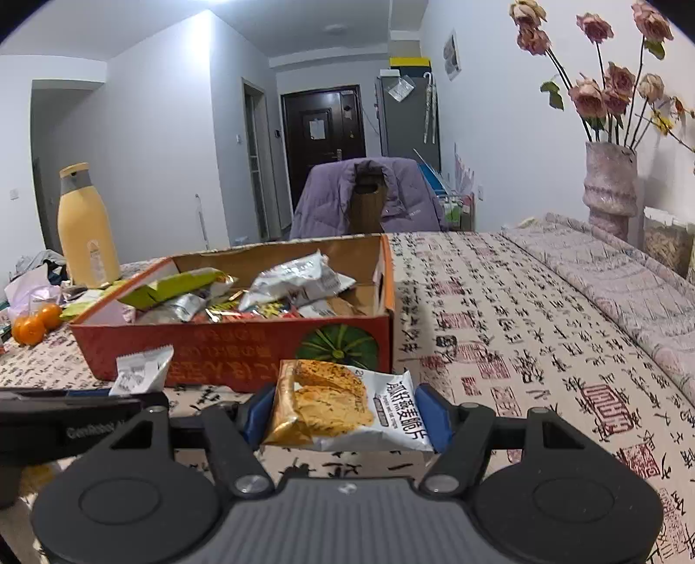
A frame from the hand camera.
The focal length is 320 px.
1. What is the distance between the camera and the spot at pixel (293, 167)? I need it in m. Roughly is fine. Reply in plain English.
From where the picture was taken, the spot at pixel (293, 167) is about 4.4 m away.
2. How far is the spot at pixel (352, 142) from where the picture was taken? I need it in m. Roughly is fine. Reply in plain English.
The camera's distance to the spot at pixel (352, 142) comes out to 4.2 m.
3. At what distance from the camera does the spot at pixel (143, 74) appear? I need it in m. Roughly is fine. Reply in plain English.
The spot at pixel (143, 74) has a depth from the camera of 2.0 m.
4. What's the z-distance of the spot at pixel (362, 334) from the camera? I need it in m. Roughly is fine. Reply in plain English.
The distance between the lens and the spot at pixel (362, 334) is 0.2 m.
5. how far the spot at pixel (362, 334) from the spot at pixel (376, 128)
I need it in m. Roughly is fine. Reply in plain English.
Going straight from the spot at pixel (362, 334) to the spot at pixel (376, 128) covers 4.7 m.
